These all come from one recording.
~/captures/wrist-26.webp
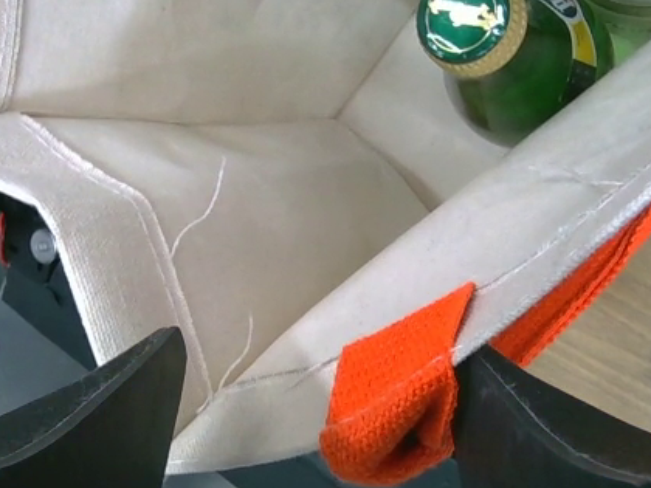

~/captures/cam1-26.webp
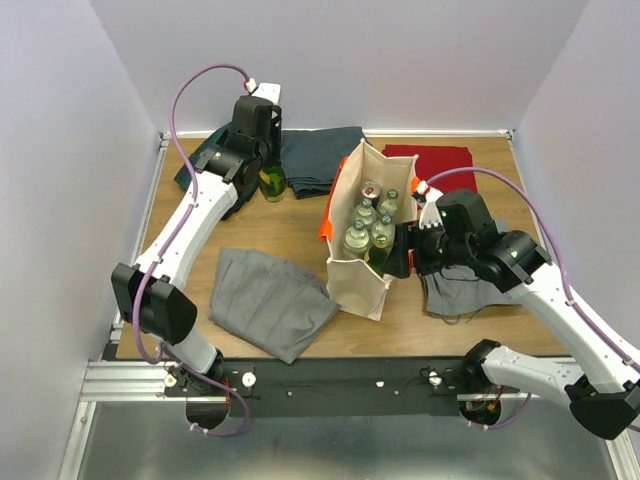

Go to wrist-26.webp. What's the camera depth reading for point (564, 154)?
Approximately 5.7 inches

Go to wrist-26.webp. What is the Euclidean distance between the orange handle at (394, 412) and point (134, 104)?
Approximately 6.6 inches

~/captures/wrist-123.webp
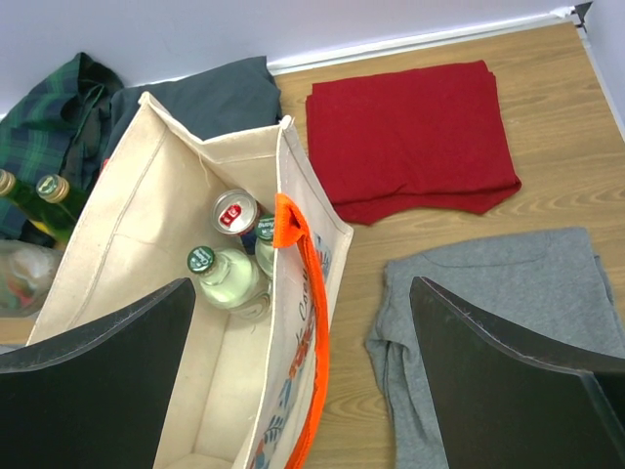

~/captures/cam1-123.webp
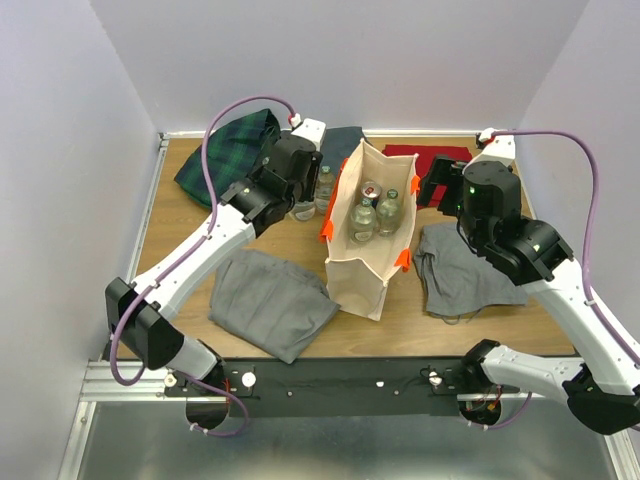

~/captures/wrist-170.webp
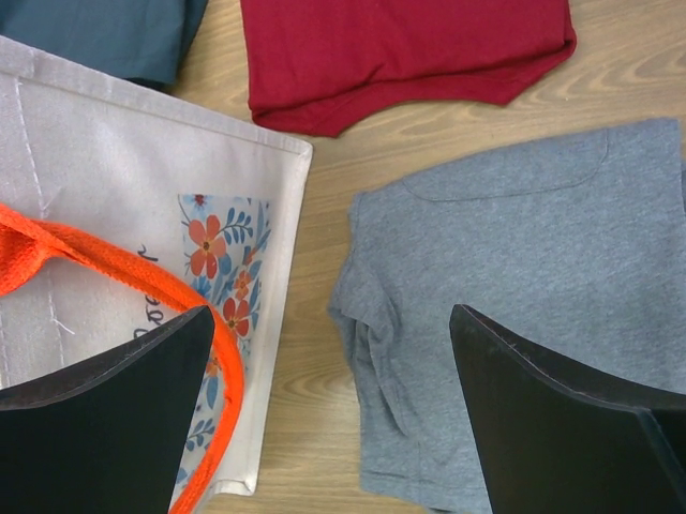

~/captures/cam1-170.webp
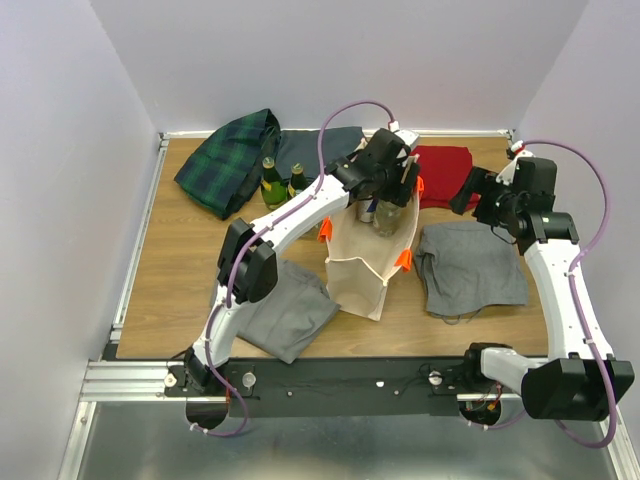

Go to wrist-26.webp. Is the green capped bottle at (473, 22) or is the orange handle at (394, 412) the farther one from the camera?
The green capped bottle

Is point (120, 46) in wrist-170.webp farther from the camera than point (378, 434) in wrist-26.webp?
Yes

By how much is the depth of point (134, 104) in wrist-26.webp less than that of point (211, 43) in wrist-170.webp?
7.3 inches

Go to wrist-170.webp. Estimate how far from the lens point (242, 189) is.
Approximately 12.2 inches

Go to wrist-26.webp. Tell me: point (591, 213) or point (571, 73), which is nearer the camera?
Point (591, 213)

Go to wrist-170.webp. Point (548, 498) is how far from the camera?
Approximately 3.1 inches

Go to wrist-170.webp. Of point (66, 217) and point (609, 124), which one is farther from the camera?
Point (609, 124)

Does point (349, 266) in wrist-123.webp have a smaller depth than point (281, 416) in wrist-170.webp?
No

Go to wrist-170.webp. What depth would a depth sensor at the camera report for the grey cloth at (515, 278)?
Approximately 12.0 inches

